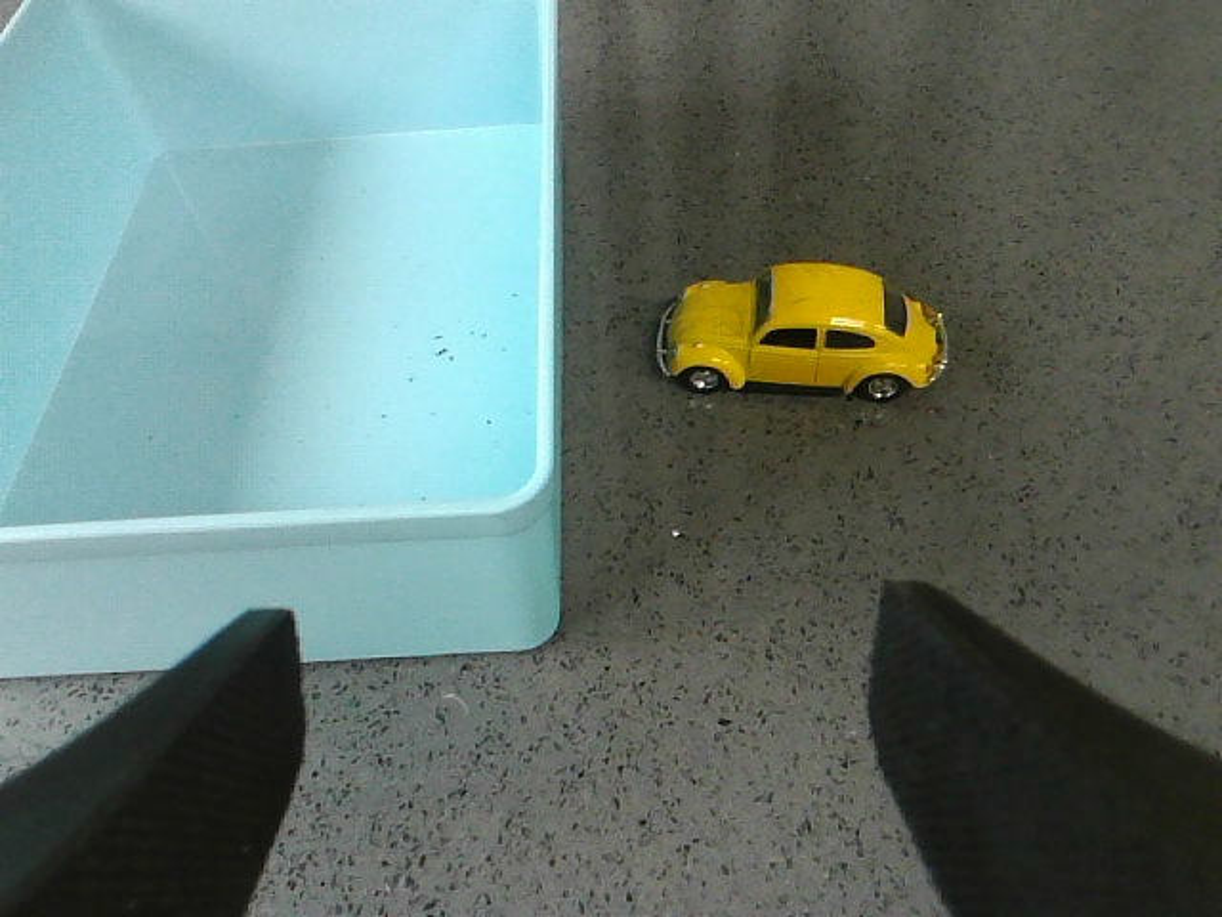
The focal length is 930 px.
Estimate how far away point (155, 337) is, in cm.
42.1
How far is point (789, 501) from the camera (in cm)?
34.9
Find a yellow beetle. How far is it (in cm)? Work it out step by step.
Position in the image: (808, 325)
Edges: (800, 387), (806, 263)
Apparent size = sqrt((806 - 800)^2 + (387 - 263)^2) = 124 px
True size: about 4.9 cm
Depth = focal length * true size / apparent size = 930 * 4.9 / 124 = 36.8 cm
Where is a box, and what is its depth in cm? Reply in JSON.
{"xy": [281, 329], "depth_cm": 41.9}
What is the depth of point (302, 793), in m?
0.295
